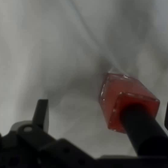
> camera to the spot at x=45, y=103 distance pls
I'd say 14.7 centimetres.
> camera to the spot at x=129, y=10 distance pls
I'd say 16.2 centimetres.
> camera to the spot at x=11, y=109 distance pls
I'd say 17.5 centimetres.
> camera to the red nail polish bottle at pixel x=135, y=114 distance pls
I'd say 12.1 centimetres.
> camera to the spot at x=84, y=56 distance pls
I'd say 16.8 centimetres.
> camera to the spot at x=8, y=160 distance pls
I'd say 11.1 centimetres.
